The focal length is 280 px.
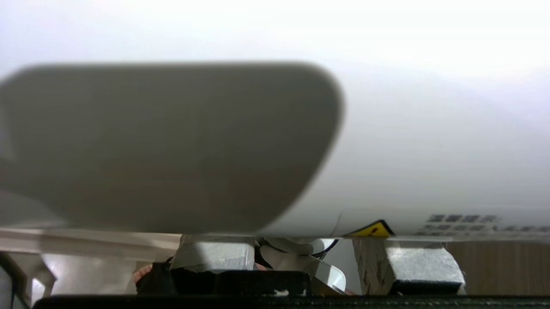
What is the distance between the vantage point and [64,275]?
33.10 inches

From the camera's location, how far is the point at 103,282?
2.917 ft
